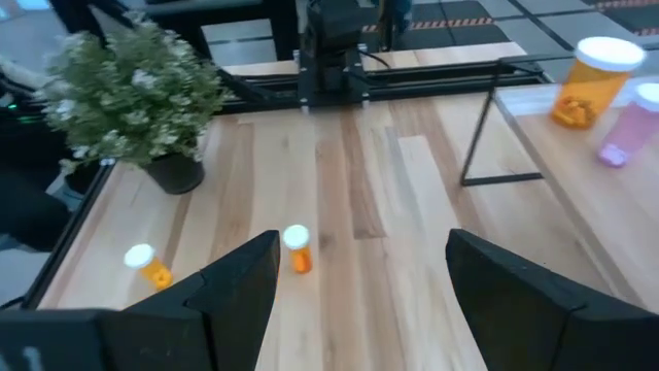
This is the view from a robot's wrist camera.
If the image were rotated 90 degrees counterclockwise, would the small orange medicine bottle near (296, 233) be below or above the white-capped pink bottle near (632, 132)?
below
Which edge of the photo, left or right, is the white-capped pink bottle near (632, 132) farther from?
left
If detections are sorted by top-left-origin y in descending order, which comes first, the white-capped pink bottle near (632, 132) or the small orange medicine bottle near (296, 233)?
the small orange medicine bottle
